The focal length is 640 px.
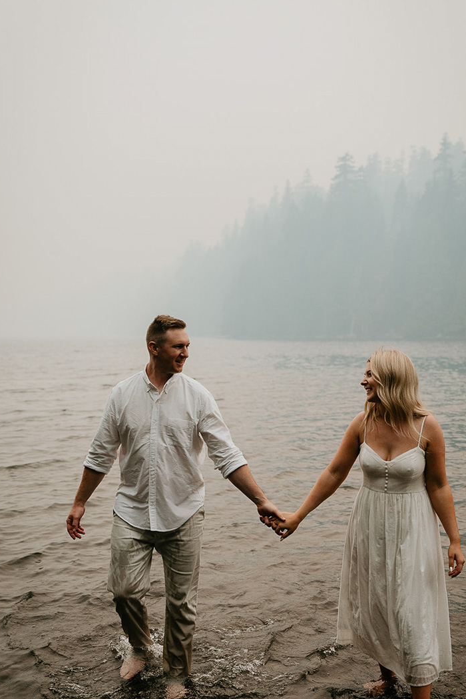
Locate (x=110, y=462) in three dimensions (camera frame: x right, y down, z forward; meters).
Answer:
(-0.87, 0.80, 4.56)

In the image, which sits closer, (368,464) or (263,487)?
(368,464)

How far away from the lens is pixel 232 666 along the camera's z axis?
500cm

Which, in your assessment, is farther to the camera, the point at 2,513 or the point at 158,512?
the point at 2,513

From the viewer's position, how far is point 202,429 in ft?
14.3

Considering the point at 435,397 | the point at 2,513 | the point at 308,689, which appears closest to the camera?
the point at 308,689

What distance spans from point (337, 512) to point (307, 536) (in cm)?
131

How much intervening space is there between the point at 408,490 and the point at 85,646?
324 centimetres

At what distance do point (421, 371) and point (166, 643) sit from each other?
35.2 metres

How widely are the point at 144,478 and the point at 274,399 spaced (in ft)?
69.9

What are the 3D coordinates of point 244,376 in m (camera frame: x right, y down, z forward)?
(0.69, 1.63, 37.42)

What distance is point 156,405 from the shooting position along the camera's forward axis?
4279mm

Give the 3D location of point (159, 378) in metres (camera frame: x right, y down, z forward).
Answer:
(-0.50, 0.20, 4.34)

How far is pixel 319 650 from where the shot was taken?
5253mm

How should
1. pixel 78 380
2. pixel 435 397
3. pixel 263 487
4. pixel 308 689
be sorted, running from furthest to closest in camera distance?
1. pixel 78 380
2. pixel 435 397
3. pixel 263 487
4. pixel 308 689

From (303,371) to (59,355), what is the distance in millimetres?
43054

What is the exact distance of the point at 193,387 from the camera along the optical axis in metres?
4.37

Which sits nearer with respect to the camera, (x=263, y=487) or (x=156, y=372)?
(x=156, y=372)

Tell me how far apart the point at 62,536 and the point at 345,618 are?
5.37m

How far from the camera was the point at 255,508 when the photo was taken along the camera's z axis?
10237 mm

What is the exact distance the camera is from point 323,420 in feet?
64.5

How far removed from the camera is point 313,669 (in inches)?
194

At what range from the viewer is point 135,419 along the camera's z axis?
4.30m
